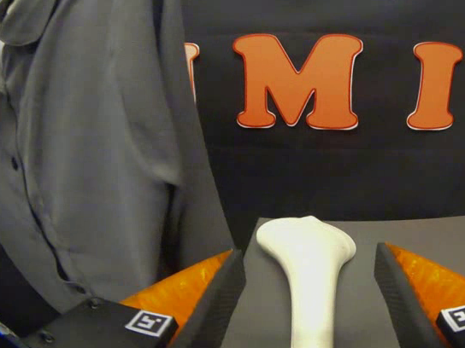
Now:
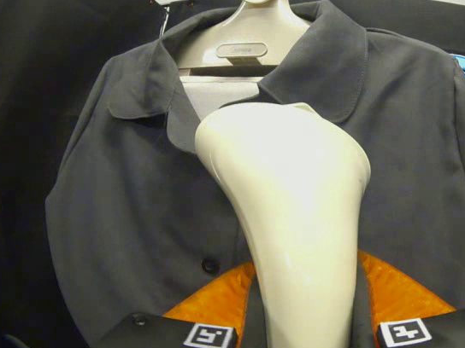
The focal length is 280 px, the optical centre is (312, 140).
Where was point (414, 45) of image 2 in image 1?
out of view
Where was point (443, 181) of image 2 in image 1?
[91, 77]
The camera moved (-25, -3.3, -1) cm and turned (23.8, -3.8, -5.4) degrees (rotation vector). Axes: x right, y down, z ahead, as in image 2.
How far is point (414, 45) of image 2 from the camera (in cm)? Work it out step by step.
In image 1: out of view, so can't triangulate
Depth by eye ≈ 23.8 cm
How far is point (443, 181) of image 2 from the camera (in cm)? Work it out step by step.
In image 1: (91, 77)
Lens distortion: too large to triangulate
Depth by eye ≈ 19.0 cm
